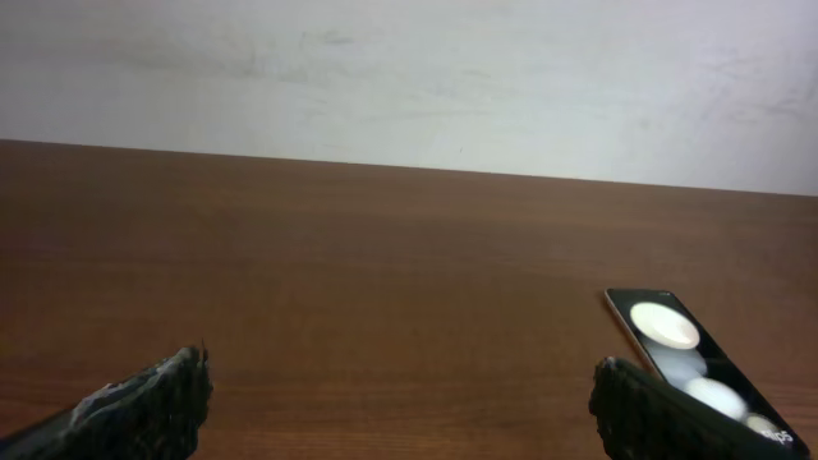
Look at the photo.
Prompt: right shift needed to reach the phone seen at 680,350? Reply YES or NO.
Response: YES.

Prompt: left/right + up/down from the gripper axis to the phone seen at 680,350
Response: 22.6 cm to the right, 16.8 cm down.

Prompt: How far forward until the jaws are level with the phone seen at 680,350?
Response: Approx. 19.4 cm.

